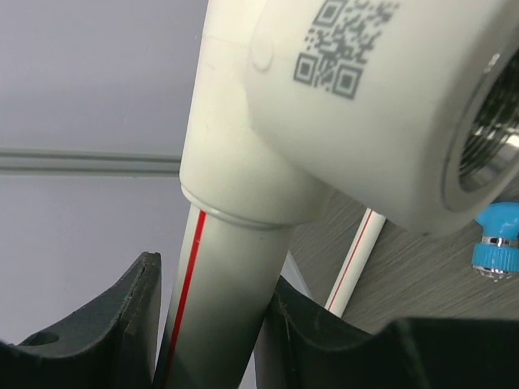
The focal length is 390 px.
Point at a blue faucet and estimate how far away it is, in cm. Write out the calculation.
Position in the image: (502, 220)
Endpoints: (499, 278), (507, 202)
Span in pixels = √((507 - 499)² + (278 - 202)²) = 76 px
True span ≈ 7.1 cm
Depth = focal length × true span / span in pixels = 390 × 7.1 / 76 = 36.4 cm
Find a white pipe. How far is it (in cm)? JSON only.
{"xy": [369, 230], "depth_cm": 49.2}
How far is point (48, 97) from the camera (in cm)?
53.6
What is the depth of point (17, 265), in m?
0.514
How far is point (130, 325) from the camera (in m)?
0.082
